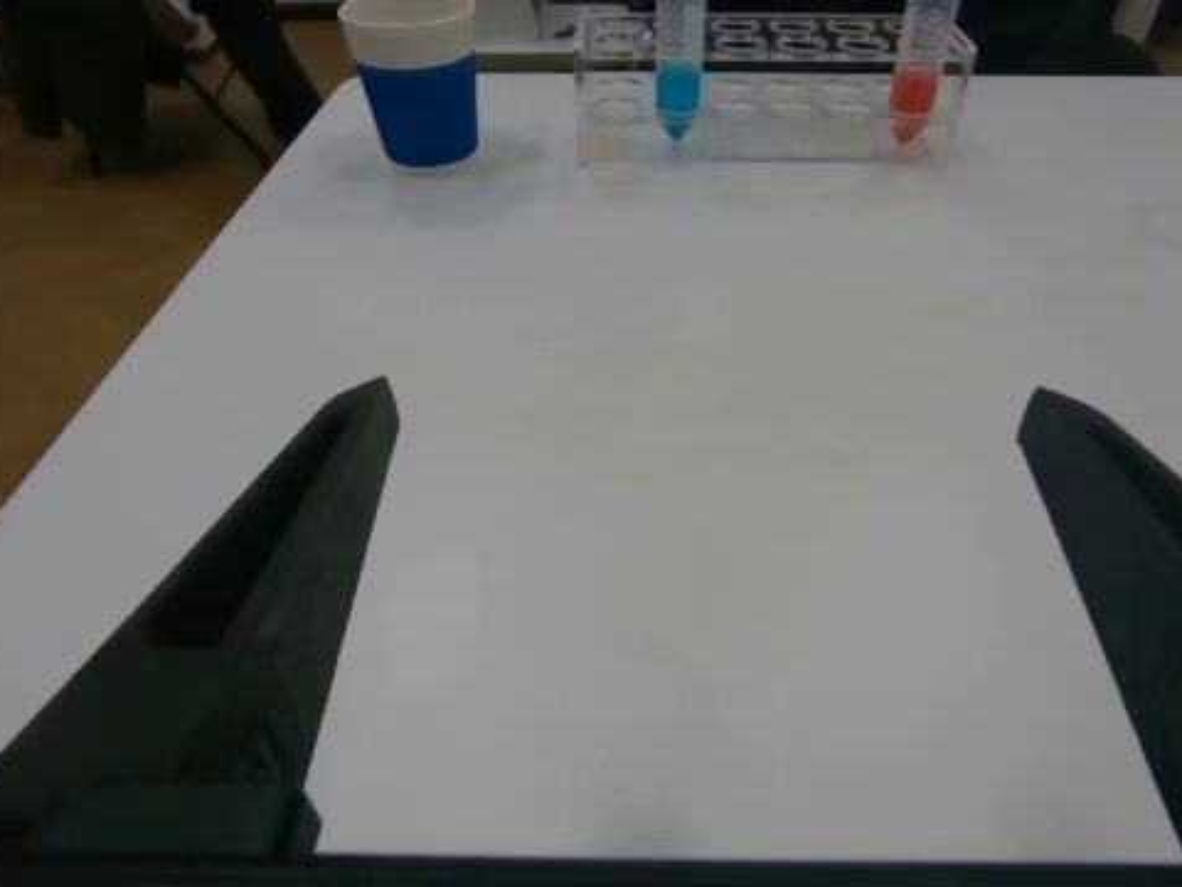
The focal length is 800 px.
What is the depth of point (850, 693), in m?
0.243
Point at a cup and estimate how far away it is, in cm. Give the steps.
Position in the image: (410, 35)
Opposite edges: (364, 84), (473, 81)
Apparent size = √((473 - 364)² + (84 - 81)²) = 109 px
Real size ≈ 6.2 cm
Distance = focal length · real size / apparent size = 800 · 6.2 / 109 = 45.5 cm
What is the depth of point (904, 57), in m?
0.472
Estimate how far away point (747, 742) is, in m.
0.231
